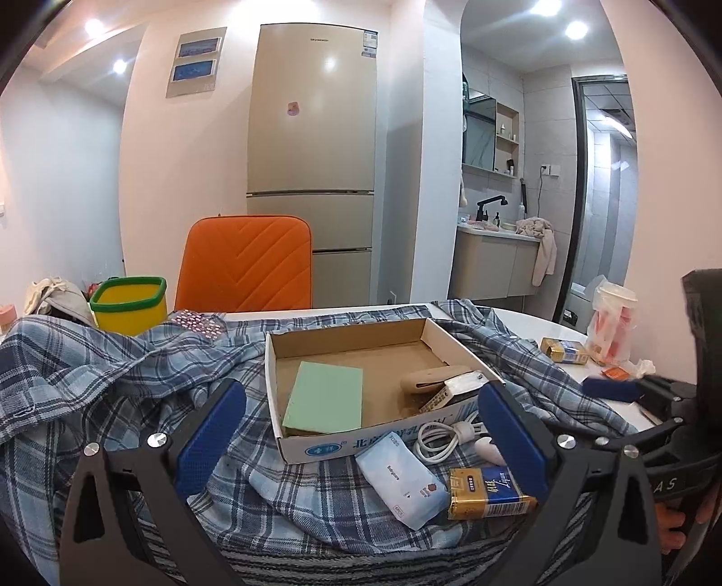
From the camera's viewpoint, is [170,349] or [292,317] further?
[292,317]

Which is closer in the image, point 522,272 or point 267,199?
point 267,199

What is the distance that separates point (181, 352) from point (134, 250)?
5.147 feet

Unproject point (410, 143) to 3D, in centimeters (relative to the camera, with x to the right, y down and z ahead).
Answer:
(25.9, -80.3, 123.8)

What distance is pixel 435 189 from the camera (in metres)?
1.236

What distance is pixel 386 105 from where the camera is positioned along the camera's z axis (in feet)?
4.618

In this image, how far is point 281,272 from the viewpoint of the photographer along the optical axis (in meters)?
0.552

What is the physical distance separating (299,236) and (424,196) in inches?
35.18

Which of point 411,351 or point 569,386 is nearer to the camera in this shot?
point 569,386

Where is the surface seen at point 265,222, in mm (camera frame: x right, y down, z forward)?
(-204, -169, 558)

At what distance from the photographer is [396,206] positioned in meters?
1.481

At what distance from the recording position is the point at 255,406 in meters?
0.281

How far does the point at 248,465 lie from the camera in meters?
0.188

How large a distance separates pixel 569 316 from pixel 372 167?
2042mm

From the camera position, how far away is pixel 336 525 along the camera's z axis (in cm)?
15.7

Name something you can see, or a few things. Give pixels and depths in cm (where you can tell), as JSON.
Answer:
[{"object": "gold packet", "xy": [488, 496], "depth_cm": 14.4}, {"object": "cup", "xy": [614, 325]}, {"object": "tissue pack", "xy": [402, 478], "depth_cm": 17.3}, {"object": "orange chair", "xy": [246, 266], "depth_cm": 56.7}, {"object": "blue plaid shirt", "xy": [113, 379]}, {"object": "white cable", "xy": [447, 437]}]

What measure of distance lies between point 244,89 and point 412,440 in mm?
1752

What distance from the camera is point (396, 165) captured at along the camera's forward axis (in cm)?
141.6
